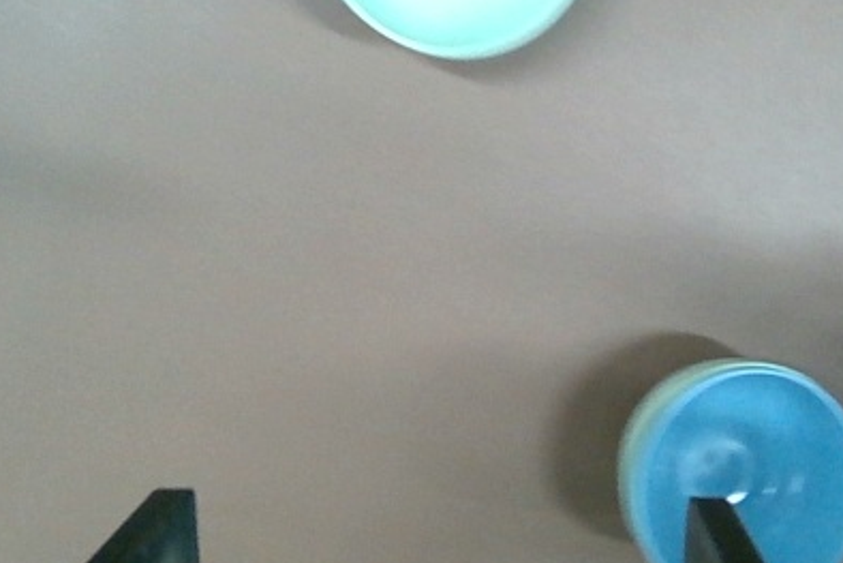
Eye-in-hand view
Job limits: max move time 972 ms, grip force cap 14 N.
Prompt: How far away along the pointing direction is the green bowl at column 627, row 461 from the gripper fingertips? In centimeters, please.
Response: 29.5 cm

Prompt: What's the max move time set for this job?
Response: 972 ms

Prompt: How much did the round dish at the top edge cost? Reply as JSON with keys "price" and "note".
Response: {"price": null, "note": "can't tell the price from a photo"}

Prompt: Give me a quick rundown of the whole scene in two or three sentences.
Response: A plain grey-brown surface fills most of the view, with a mint-green round dish cut off at the top edge. At the lower right is a blue bowl or cup that looks nested in a pale green one, casting a dark shadow to its left. Two dark gripper fingertips poke in from the bottom, the right one overlapping the blue item.

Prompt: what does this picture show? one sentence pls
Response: A wrist-camera view looking down at a mostly empty grey-brown surface, with round blue and green dishes near the edges and two dark gripper tips at the bottom.

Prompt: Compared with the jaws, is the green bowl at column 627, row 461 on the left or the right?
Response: right

